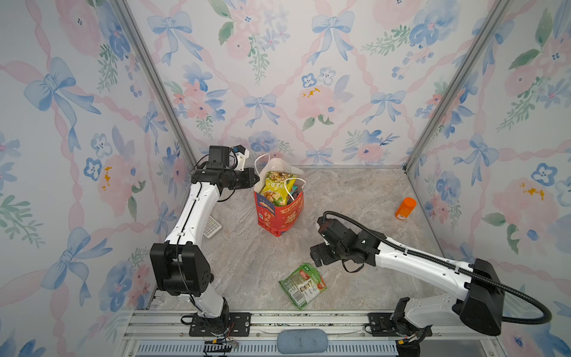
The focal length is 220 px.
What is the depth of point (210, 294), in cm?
58.4
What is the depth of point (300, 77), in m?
0.91
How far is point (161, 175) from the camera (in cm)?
95.4
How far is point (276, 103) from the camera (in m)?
0.99
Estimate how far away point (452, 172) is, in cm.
93.8
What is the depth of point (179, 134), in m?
1.06
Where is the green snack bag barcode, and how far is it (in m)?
(304, 284), 0.829 m
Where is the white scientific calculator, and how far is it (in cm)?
(213, 227), 97.9 cm
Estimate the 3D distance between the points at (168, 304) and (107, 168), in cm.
50.6
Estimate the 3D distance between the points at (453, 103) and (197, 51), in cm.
105.3
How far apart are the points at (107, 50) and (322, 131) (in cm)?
84.2
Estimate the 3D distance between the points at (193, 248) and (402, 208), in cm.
87.0
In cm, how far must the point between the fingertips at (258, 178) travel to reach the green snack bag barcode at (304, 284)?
43.1
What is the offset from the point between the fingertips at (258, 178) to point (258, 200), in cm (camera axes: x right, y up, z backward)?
-0.1, -8.2, 0.2
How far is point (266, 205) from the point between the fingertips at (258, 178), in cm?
10.6
